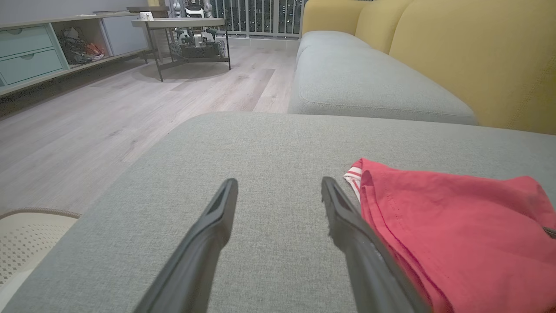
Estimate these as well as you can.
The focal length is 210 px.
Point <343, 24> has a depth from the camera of 239.9 cm.
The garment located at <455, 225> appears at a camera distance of 17.4 cm.
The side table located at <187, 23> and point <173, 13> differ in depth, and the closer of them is the side table located at <187, 23>.
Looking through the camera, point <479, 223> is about 17.4 cm away.
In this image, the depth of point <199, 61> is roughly 227.6 cm.
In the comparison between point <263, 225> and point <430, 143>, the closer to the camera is point <263, 225>.
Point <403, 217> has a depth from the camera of 18.9 cm.
